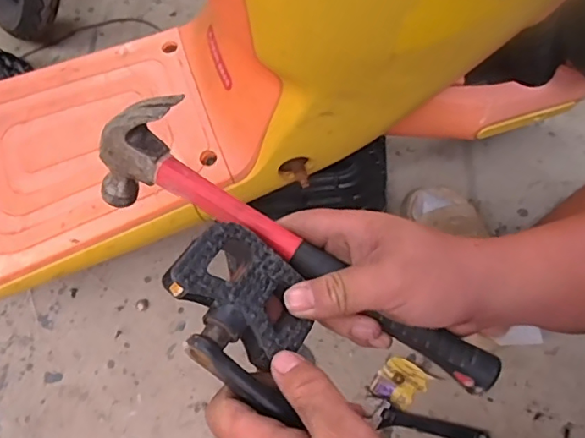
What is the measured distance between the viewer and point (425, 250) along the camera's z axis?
293 mm

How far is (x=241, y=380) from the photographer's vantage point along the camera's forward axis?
28.2 centimetres

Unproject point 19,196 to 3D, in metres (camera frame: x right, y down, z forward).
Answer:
(-0.331, -0.026, 0.642)

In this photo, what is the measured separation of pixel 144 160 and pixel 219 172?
320mm

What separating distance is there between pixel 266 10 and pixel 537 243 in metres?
0.262

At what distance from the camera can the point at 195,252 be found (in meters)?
0.289

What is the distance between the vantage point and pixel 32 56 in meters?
1.110

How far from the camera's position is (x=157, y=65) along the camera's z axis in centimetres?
70.2

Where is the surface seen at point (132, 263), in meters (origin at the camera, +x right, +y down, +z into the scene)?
(-0.278, 0.079, 0.919)

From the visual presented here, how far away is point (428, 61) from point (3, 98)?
0.537 meters

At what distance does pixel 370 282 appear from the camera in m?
0.289

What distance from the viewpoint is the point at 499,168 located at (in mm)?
1024

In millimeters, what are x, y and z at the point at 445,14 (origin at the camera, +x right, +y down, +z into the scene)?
(129, -172, 463)

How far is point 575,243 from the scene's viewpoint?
12.11 inches

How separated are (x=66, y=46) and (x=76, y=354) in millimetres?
657

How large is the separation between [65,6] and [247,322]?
3.743 ft

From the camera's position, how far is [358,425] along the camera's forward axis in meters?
0.248
